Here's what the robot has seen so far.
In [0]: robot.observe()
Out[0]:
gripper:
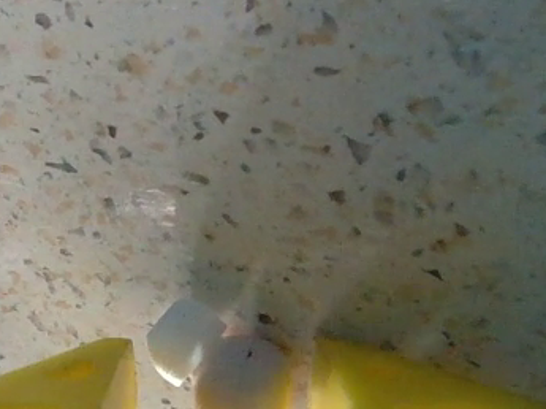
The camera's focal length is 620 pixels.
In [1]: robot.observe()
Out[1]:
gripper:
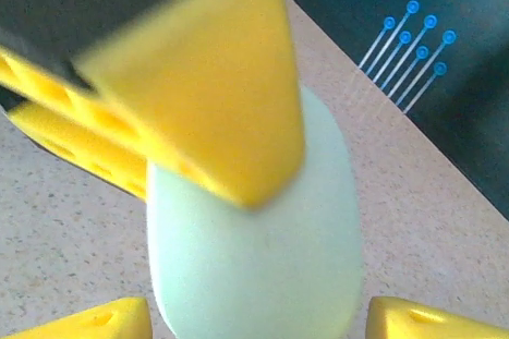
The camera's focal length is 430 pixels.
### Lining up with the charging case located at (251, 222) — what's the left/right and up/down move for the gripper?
Left 0.2 cm and up 3.0 cm

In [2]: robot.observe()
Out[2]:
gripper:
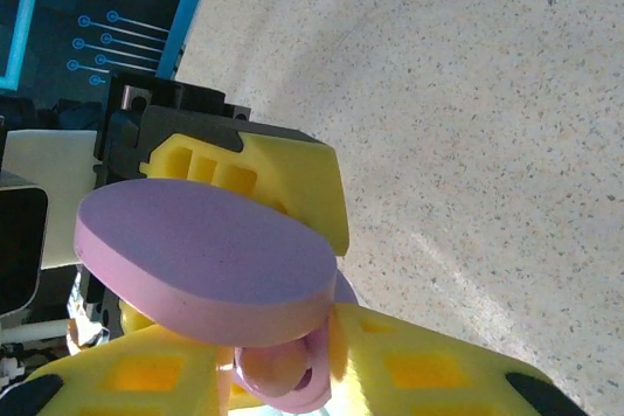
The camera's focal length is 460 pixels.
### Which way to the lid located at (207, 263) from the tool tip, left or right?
Left

